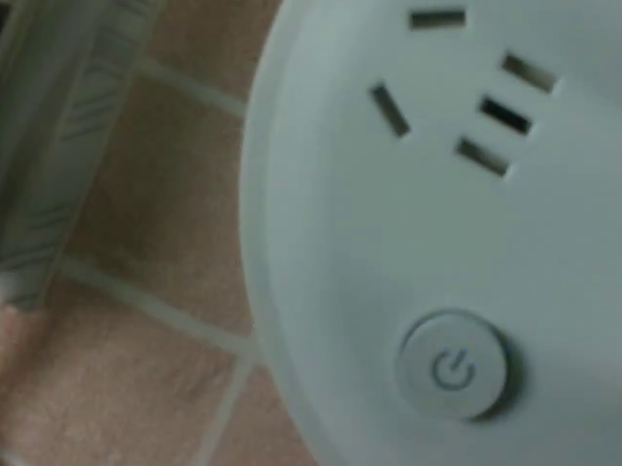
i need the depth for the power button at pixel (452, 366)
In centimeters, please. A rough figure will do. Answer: The distance from the camera to the power button at pixel (452, 366) is 13 centimeters.
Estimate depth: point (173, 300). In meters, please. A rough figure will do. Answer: In camera coordinates, point (173, 300) has a depth of 0.16 meters.
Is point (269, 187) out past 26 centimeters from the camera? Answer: No.
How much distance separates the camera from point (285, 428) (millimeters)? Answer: The depth of point (285, 428) is 164 millimeters.
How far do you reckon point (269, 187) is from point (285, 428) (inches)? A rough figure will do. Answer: The estimated distance from point (285, 428) to point (269, 187) is 2 inches.
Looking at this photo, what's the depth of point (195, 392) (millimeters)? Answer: The estimated depth of point (195, 392) from the camera is 166 millimeters.
